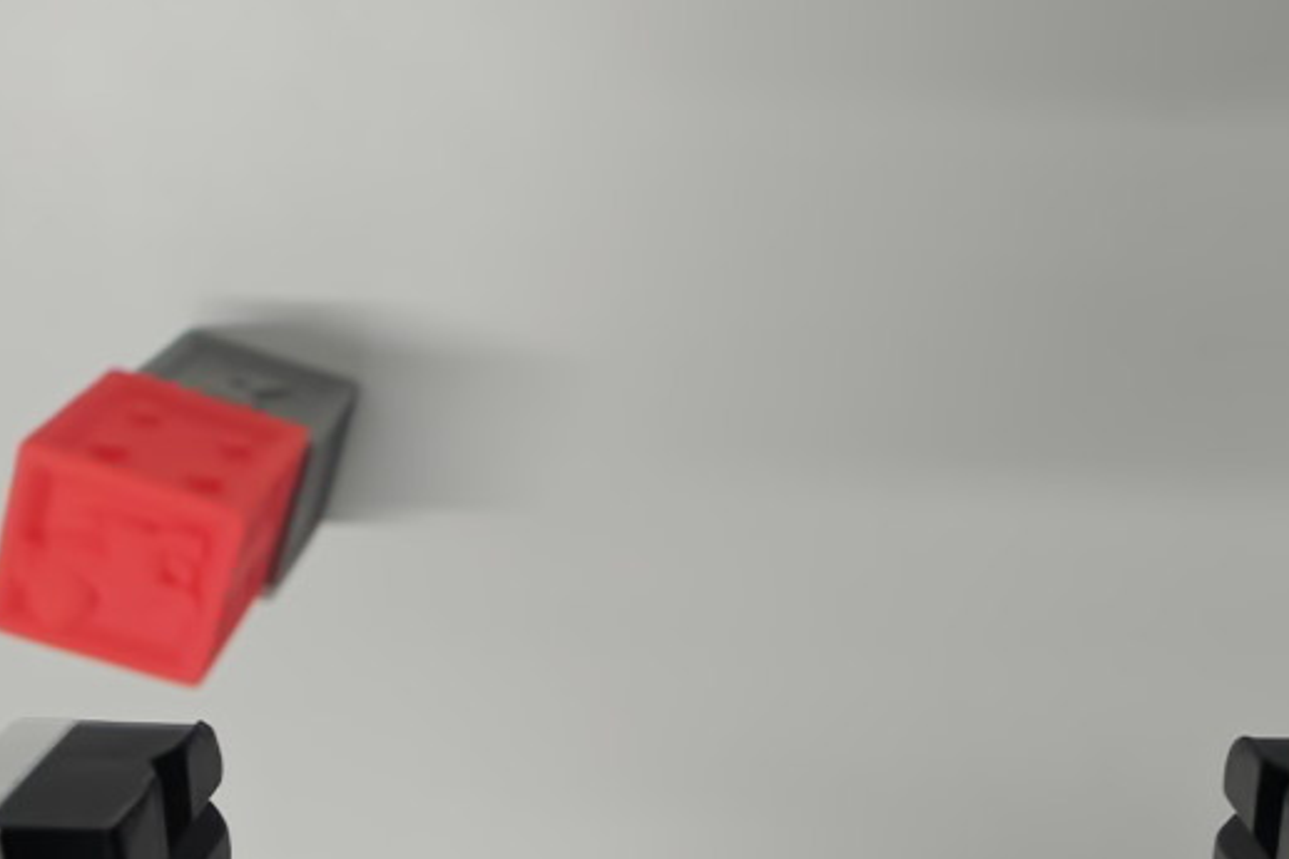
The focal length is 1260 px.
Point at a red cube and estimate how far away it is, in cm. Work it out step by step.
Location: (150, 496)
Endpoints: (103, 659), (182, 386)
Size in the image = sqrt((182 - 103)**2 + (659 - 386)**2) = 284 px
Physical size ~ 7.6 cm
Distance = focal length * physical size / size in the image = 1260 * 7.6 / 284 = 33.7 cm
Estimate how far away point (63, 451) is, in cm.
30.6
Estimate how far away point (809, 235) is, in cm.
39.8
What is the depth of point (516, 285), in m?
0.40
